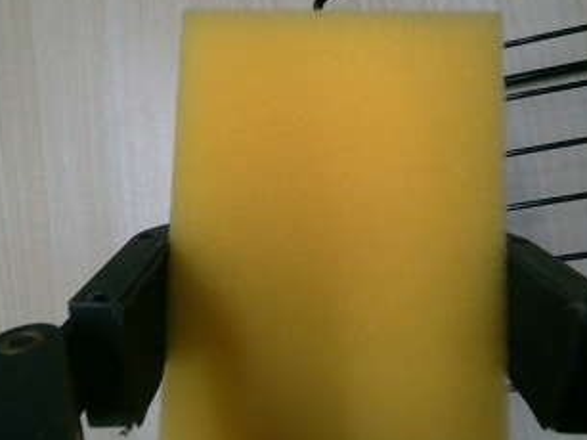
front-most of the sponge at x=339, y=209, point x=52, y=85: sponge at x=339, y=209
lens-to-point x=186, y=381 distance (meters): 0.077
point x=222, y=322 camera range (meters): 0.074
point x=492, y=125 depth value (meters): 0.077
